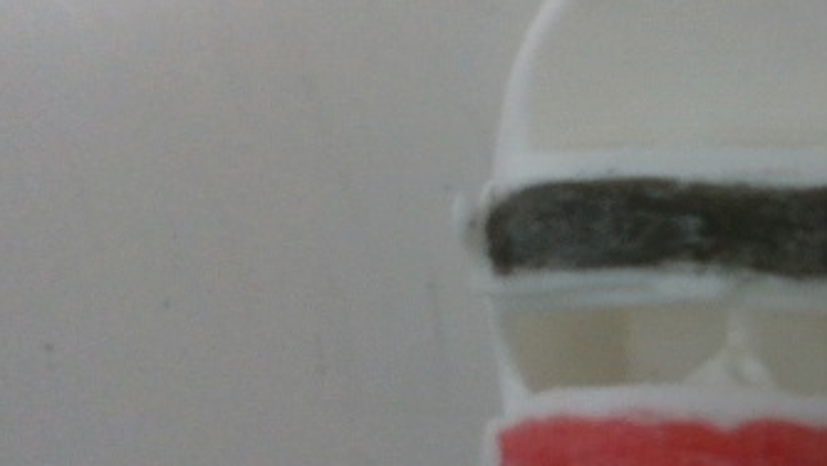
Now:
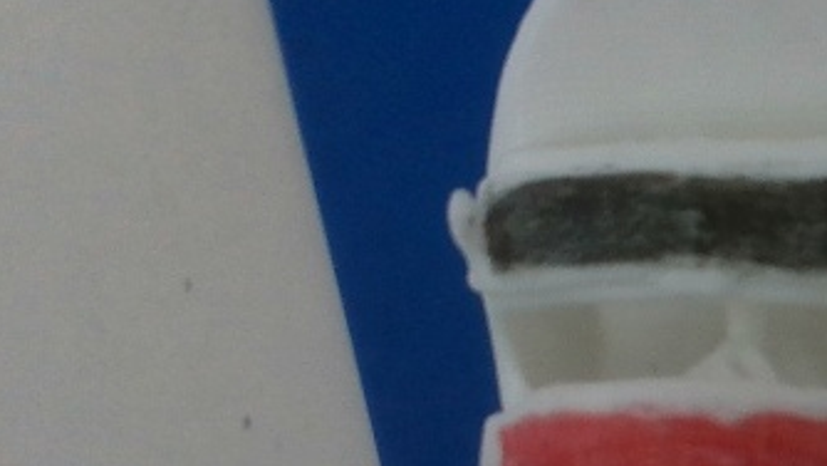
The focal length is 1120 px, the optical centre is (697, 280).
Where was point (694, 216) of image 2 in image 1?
moved
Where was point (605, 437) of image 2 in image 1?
moved
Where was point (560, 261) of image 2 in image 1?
moved
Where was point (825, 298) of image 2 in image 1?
moved
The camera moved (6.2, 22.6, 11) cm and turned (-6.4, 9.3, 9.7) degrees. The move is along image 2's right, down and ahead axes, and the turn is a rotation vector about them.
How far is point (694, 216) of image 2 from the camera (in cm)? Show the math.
Same point in image 1: it moved, so can't triangulate
Estimated depth ≈ 10.6 cm
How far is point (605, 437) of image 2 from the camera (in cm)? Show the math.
Same point in image 1: it moved, so can't triangulate
Estimated depth ≈ 10.3 cm
